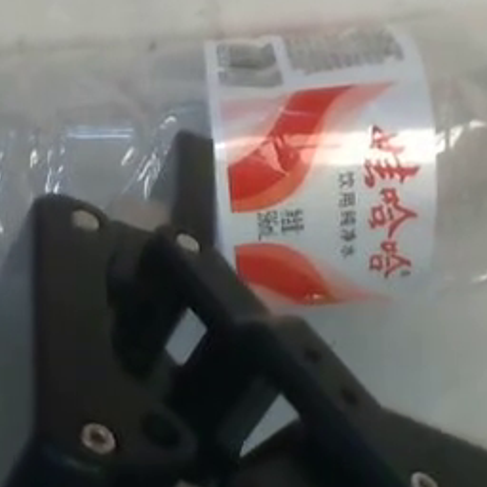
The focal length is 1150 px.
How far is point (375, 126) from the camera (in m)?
0.250
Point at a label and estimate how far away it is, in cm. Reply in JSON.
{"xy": [324, 120], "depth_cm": 25.1}
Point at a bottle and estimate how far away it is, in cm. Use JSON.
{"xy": [400, 158], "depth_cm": 25.2}
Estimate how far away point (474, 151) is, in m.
0.256
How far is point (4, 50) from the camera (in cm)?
29.4
